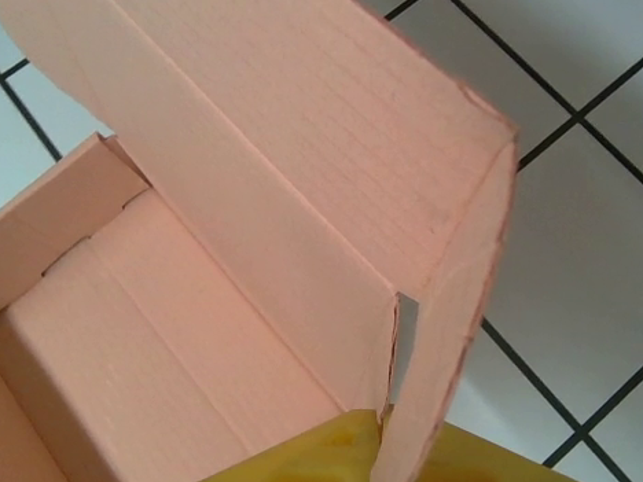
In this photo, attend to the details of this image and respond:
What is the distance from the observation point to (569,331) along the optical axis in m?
0.222

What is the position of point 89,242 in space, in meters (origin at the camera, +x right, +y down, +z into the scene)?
(-0.103, 0.001, 0.250)

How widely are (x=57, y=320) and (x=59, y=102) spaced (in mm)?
108

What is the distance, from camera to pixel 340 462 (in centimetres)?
7.1

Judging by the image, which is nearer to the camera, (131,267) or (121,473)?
(121,473)

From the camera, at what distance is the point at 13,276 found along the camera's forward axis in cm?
23.6

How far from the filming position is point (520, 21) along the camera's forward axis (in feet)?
0.859

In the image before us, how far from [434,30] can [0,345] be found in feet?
0.802

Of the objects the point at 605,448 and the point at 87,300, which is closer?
the point at 605,448

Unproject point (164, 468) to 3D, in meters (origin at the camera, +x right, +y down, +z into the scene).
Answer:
(-0.062, 0.091, 0.220)

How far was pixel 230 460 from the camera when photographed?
0.218m

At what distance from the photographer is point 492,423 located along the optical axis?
216 mm

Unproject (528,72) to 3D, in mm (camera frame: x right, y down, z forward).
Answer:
(100, -82, 254)

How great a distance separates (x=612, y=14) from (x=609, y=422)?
19.5 centimetres

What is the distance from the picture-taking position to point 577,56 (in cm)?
25.4

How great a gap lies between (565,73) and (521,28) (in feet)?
0.105

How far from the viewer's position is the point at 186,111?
12.6cm

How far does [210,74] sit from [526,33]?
0.211 m

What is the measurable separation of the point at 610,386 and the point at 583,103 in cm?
13.0

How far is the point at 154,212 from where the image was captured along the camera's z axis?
25.0cm

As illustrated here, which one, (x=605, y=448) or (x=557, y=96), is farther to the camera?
(x=557, y=96)
